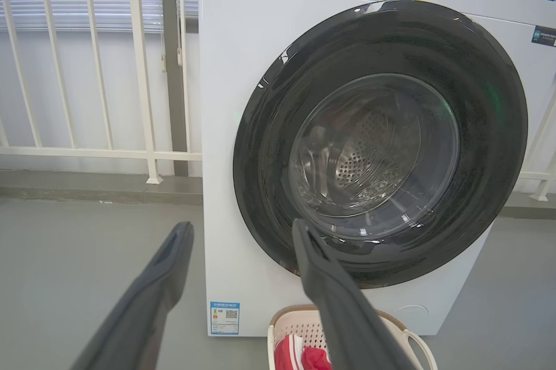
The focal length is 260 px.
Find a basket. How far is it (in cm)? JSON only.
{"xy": [296, 321], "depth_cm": 54.9}
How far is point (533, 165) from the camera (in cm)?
121.8
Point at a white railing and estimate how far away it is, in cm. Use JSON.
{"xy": [149, 155], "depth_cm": 120.6}
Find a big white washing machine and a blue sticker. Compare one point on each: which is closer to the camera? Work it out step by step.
Big white washing machine: pixel (373, 98), depth ≈ 41.5 cm
Blue sticker: pixel (224, 310), depth ≈ 55.6 cm
Depths: 41.5 < 55.6
Answer: big white washing machine
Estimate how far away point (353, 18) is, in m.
0.32
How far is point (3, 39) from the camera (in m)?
1.00
